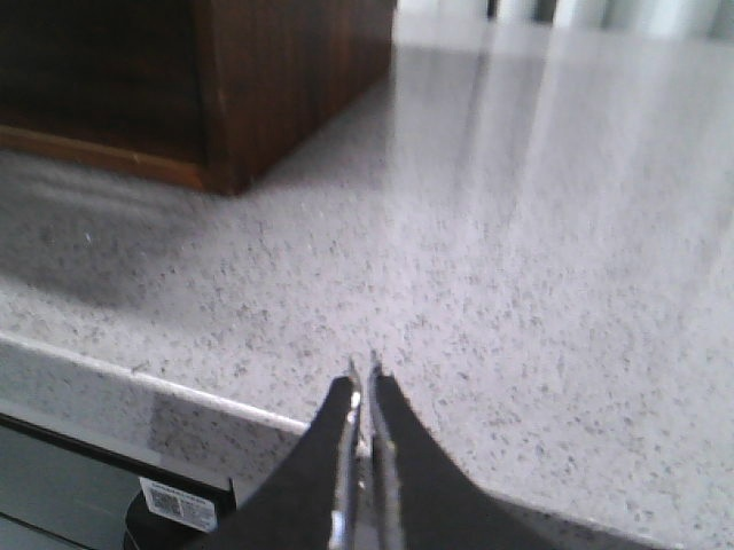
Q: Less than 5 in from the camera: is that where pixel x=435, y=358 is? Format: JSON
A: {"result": false}
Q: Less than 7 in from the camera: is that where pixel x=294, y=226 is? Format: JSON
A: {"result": false}
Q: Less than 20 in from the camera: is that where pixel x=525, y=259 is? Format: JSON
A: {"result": true}
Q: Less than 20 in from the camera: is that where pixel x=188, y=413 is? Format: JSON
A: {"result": true}
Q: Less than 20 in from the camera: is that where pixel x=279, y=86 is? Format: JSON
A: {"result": true}
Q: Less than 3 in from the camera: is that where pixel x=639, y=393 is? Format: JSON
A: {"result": false}
